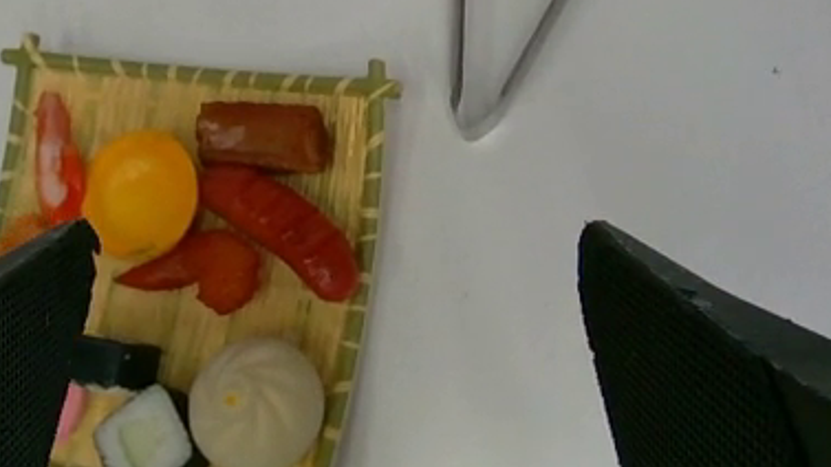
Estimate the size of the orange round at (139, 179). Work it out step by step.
Actual size: about 6.1 cm
Edges: (139, 133), (139, 258)
Size in the image = 258 - 133 = 125 px
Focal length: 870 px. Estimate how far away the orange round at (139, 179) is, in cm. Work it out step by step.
Distance = focal length * actual size / size in the image = 870 * 6.1 / 125 = 42.5 cm
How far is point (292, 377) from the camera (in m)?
0.364
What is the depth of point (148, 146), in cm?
42.0
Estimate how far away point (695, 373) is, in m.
0.097
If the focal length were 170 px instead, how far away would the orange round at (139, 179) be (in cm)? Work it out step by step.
Distance = focal length * actual size / size in the image = 170 * 6.1 / 125 = 8.3 cm
